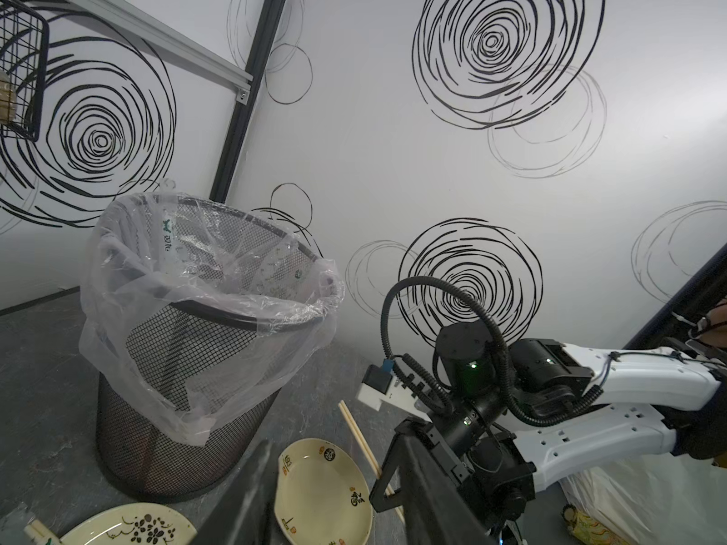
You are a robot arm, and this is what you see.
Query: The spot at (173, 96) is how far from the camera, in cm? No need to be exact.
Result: Roughly 55 centimeters.
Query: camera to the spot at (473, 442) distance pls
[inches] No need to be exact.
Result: About 14 inches from the camera.
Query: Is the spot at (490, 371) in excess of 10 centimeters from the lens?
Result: Yes
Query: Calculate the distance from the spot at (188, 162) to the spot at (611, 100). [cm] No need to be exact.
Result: Just about 86 centimeters.
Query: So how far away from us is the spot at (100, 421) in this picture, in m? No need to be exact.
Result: 0.31 meters or so.
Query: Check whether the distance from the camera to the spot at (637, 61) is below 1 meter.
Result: Yes
